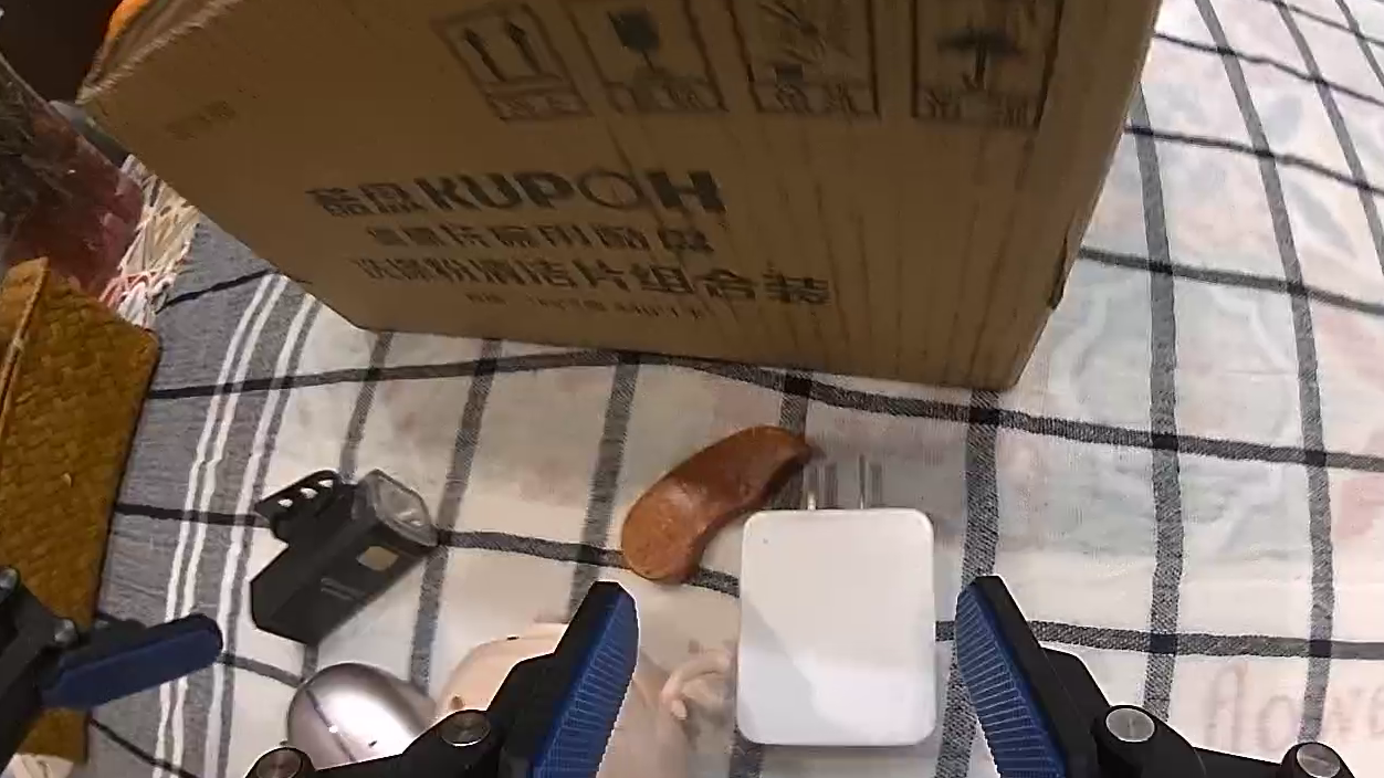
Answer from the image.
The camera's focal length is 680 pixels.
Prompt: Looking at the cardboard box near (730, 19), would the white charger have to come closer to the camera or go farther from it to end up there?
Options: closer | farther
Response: closer

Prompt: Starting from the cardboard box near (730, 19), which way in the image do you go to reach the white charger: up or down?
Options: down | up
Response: down

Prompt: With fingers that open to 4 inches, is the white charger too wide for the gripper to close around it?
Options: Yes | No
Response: No

